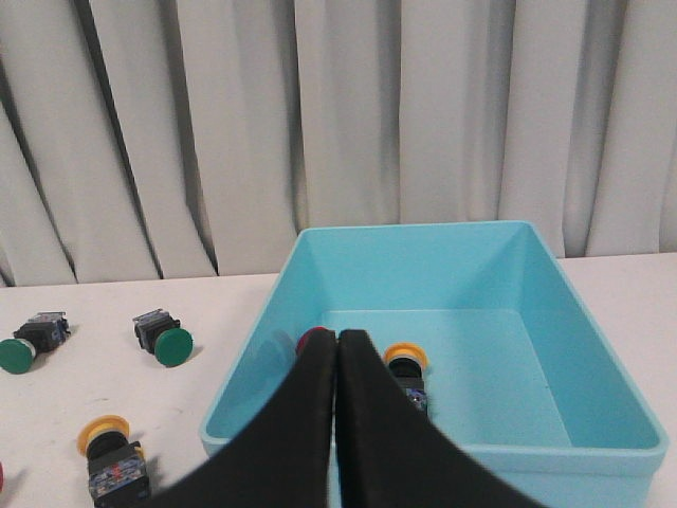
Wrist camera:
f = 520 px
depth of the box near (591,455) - 25 cm
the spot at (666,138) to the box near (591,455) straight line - 46 cm
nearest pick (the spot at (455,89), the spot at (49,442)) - the spot at (49,442)
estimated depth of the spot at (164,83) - 60 cm
